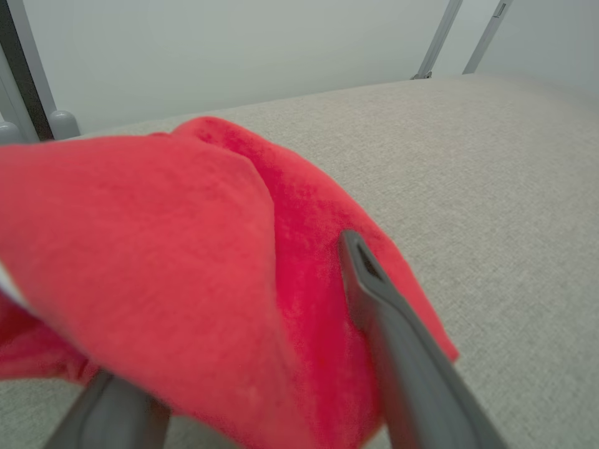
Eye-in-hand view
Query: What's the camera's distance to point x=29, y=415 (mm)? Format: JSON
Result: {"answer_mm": 115}
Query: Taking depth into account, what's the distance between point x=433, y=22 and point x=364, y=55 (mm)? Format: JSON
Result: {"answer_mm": 295}
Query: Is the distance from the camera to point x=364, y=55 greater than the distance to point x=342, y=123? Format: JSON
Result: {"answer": true}
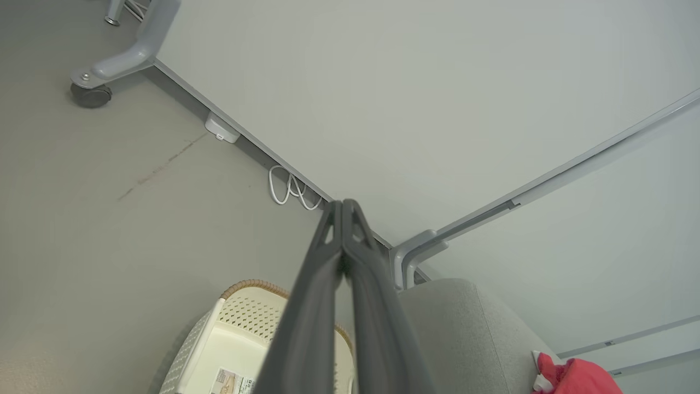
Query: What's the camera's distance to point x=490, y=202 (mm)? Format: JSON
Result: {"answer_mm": 835}
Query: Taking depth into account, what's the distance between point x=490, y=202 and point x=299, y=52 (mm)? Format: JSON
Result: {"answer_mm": 699}
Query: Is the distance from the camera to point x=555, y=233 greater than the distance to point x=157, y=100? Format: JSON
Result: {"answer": true}
